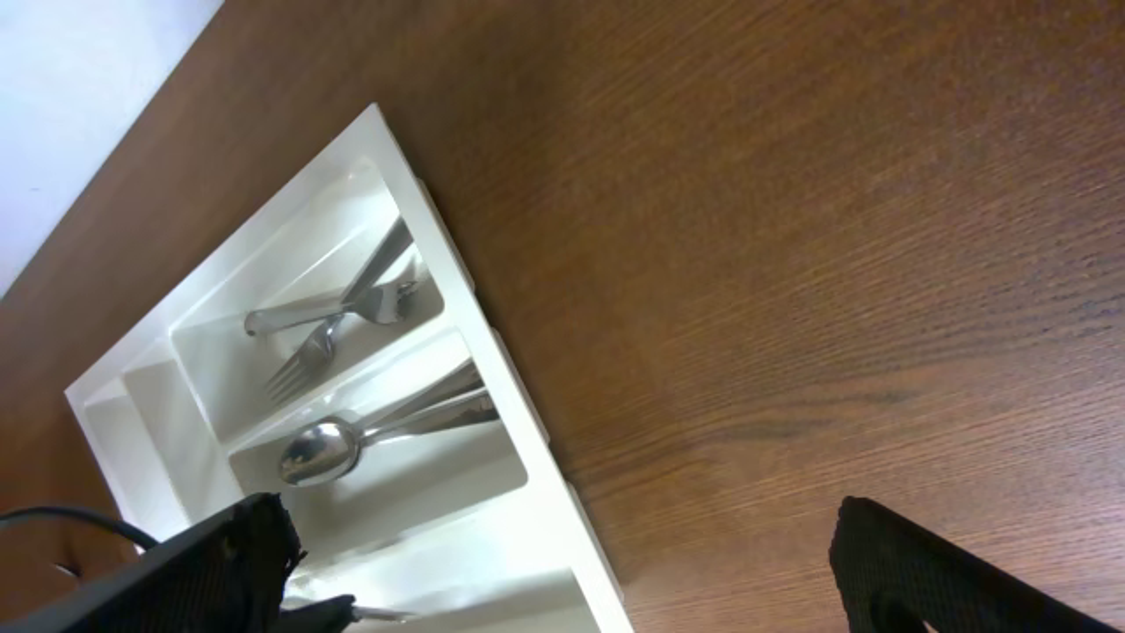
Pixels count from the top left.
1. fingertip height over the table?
I'd estimate 0.216 m.
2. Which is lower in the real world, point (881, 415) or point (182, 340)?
It's point (881, 415).
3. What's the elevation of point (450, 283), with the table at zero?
Its height is 0.049 m.
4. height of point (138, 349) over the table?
It's 0.047 m up.
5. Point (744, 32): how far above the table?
Its height is 0.000 m.
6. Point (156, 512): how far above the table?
Its height is 0.030 m.
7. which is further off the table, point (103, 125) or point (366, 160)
It's point (366, 160).
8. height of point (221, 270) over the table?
It's 0.049 m up.
